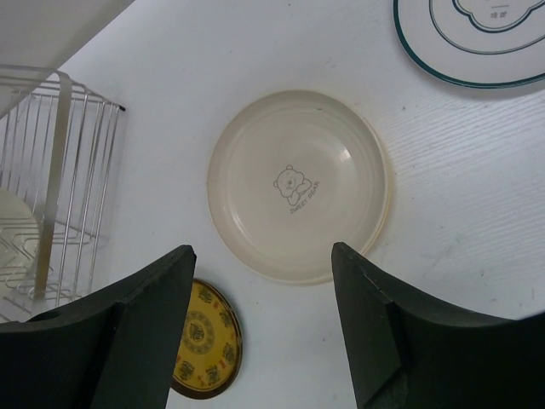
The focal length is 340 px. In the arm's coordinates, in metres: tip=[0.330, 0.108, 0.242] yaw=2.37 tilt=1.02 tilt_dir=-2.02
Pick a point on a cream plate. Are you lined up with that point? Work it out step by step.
Cream plate: at (298, 182)
Where the gripper would land if lowered straight down: (363, 238)
Offset right in the picture: about -0.068 m
Offset up in the picture: about 0.060 m
Picture right, in the arm's axes = (cos(yaw), sin(yaw)) = (cos(2.37), sin(2.37)) = (-0.717, 0.697)
Picture up, in the arm's axes = (-sin(yaw), cos(yaw)) = (-0.697, -0.717)
Move = offset right * picture right + offset up * picture up = -0.068 * (-0.717, 0.697) + 0.060 * (-0.697, -0.717) = (0.007, -0.090) m
New position = tip + move = (0.330, 0.108) + (0.007, -0.090) = (0.337, 0.018) m
Distance to move = sqrt(0.007^2 + (-0.090)^2) = 0.090 m
Lined up (within 0.02 m)? 0.090 >= 0.02, so no
